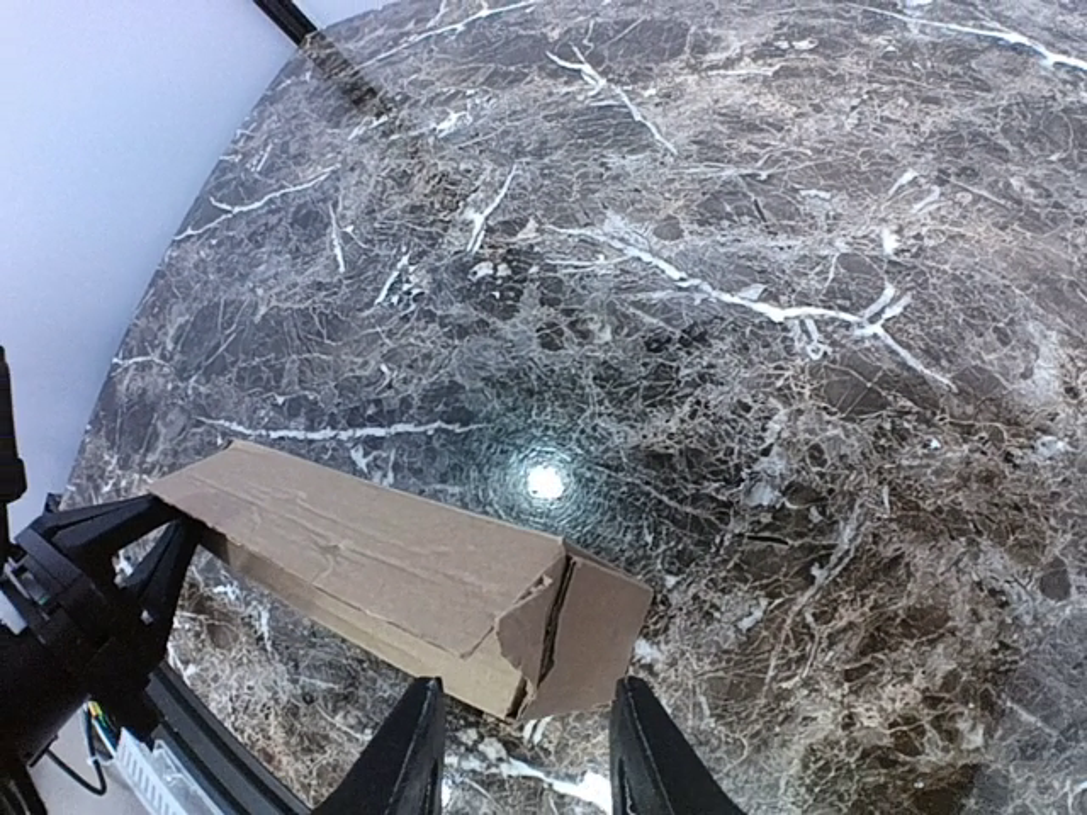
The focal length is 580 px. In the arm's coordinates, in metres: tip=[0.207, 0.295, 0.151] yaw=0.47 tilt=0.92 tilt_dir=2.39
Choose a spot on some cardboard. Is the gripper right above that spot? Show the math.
Cardboard: at (493, 607)
Going straight down, the gripper lands at: (678, 663)
Error right in the picture ~ -0.028 m
Error up in the picture ~ 0.021 m
Picture right, in the arm's axes = (cos(yaw), sin(yaw)) = (cos(0.47), sin(0.47)) = (0.892, 0.453)
Picture up, in the arm's axes = (-sin(yaw), cos(yaw)) = (-0.453, 0.892)
Move = error right * picture right + error up * picture up = -0.028 * (0.892, 0.453) + 0.021 * (-0.453, 0.892) = (-0.034, 0.006) m
Target = tip + move = (0.207, 0.295) + (-0.034, 0.006) = (0.173, 0.301) m
Length of the move = sqrt((-0.034)**2 + 0.006**2) = 0.035 m
Lined up (within 0.02 m)? 0.035 >= 0.02, so no
